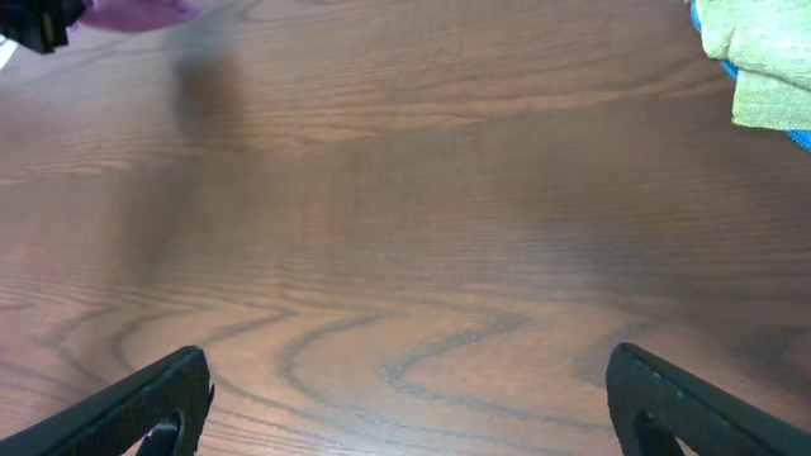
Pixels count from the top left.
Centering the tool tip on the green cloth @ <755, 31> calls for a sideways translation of 24.3cm right.
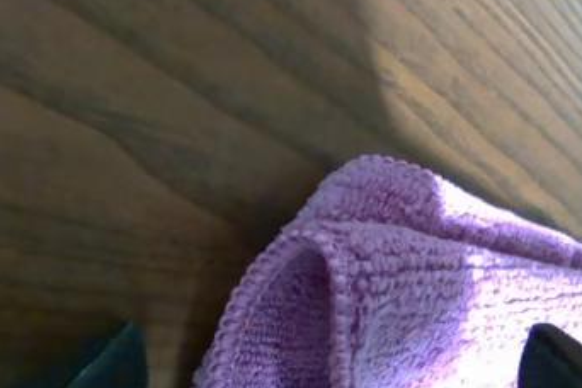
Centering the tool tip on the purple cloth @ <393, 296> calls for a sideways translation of 1.2cm right.
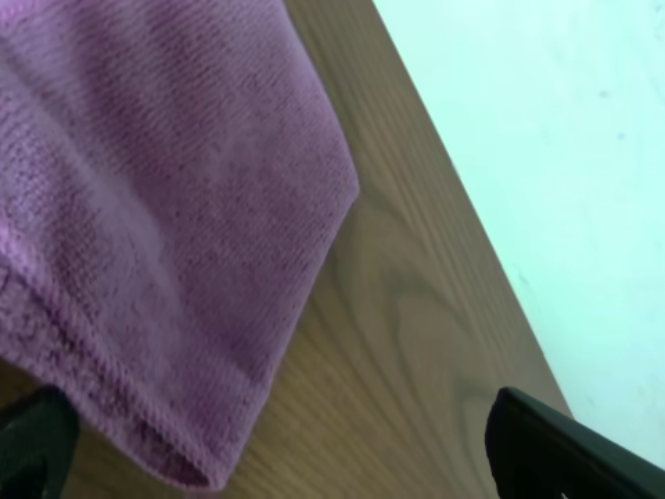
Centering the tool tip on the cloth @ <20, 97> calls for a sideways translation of 4.6cm left.
